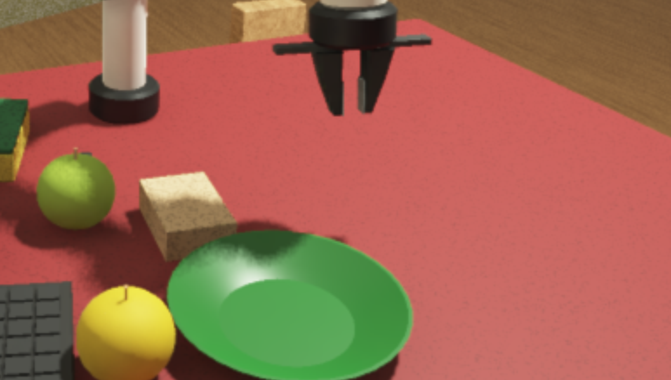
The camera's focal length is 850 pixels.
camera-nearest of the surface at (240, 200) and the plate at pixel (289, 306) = The plate at pixel (289, 306)
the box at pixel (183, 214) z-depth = 27.2 inches
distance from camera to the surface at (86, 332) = 20.8 inches
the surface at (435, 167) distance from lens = 34.8 inches
